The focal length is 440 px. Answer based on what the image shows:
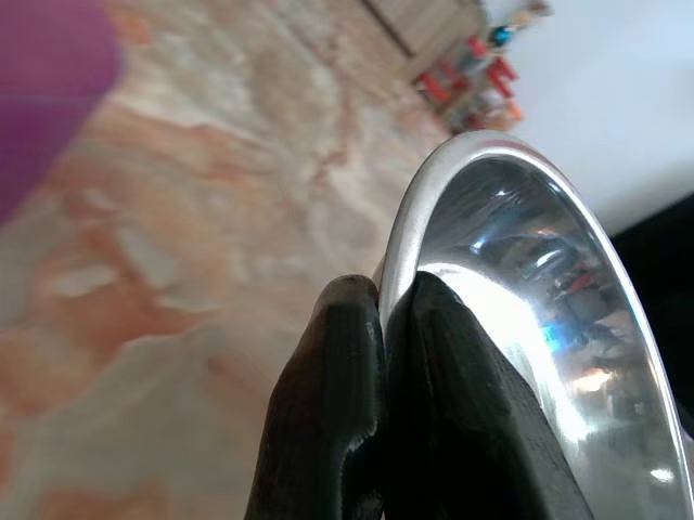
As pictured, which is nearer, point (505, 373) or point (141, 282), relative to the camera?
point (505, 373)

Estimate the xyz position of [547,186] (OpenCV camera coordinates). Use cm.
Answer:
(7.2, -2.7, 16.0)

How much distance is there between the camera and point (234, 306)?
22.4 centimetres

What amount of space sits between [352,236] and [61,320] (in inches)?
8.89

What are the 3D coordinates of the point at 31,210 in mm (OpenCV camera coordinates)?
(-127, -20, 175)

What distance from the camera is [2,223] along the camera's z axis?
0.542ft

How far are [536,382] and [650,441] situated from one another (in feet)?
0.15

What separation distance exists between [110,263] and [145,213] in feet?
0.12

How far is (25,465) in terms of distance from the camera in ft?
0.44

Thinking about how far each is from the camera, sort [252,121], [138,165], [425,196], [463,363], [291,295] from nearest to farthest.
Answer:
[463,363], [425,196], [138,165], [291,295], [252,121]

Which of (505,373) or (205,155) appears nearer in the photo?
(505,373)

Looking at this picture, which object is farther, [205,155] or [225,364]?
[205,155]

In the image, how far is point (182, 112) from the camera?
28.2 centimetres

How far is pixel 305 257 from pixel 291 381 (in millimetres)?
229

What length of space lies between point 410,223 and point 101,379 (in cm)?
13.4

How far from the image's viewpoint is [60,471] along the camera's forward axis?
139 millimetres

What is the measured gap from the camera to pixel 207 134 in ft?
0.95

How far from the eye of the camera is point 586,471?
0.591ft

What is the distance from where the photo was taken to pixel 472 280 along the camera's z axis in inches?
6.97

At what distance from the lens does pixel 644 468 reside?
17.4 cm

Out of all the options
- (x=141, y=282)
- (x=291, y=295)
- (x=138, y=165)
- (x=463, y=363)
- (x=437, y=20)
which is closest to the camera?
(x=463, y=363)

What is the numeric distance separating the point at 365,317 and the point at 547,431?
31mm

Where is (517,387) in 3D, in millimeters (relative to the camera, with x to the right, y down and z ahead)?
(25, 19, 65)
